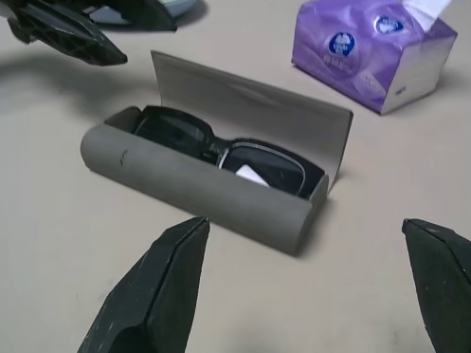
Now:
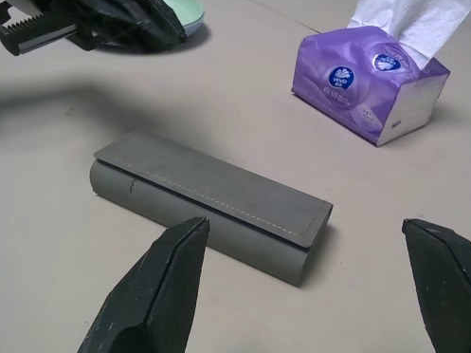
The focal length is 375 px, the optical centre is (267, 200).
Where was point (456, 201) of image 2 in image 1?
[464, 168]
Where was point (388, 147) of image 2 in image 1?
[392, 116]
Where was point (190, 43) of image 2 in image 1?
[189, 18]
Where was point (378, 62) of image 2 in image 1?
[380, 24]
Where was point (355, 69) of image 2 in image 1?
[356, 34]
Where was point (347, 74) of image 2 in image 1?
[347, 40]
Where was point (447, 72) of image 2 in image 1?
[454, 34]
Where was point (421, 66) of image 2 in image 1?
[425, 28]
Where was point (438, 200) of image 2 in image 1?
[445, 168]
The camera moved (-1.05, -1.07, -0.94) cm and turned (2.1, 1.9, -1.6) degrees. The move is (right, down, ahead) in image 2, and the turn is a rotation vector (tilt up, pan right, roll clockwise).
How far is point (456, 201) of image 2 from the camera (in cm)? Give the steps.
Match in image 1: (464, 168)
Lens distortion: small
With the camera's turn undone = (464, 168) rotated by (-2.1, -1.9, 1.6) degrees = (449, 187)
Shift in y = 187 − 201 = -14 px
Pixels from centre = 187 − 200 = -13 px
Depth = (focal length × move down − pixels from centre × move ahead) / shift = (375 × (-1.07) − (-13) × (-0.94)) / (-14) = (-401.25 − 12.22) / (-14) = -413.47 / (-14) = 29.5 cm
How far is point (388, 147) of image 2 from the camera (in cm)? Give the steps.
Match in image 1: (392, 116)
Lens distortion: small
With the camera's turn undone = (392, 116) rotated by (-2.1, -1.9, 1.6) degrees = (380, 134)
Shift in y = 134 − 147 = -13 px
Pixels from centre = 134 − 200 = -66 px
Depth = (focal length × move down − pixels from centre × move ahead) / shift = (375 × (-1.07) − (-66) × (-0.94)) / (-13) = (-401.25 − 62.04) / (-13) = -463.29 / (-13) = 35.6 cm
